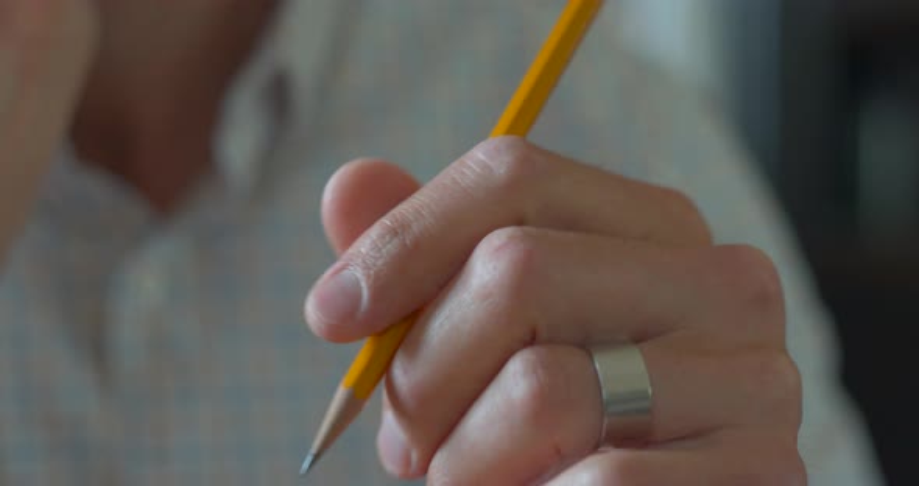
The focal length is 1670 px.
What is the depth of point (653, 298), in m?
0.343
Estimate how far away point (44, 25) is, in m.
0.452
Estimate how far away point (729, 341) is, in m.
0.352
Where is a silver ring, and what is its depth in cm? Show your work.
Position in the image: (623, 393)
Opposite edges: (617, 345), (628, 440)
Size in the image = sqrt((628 - 617)**2 + (440 - 345)**2) = 96 px
Real size ~ 1.9 cm
Depth = focal length * real size / size in the image = 1670 * 1.9 / 96 = 33.1 cm
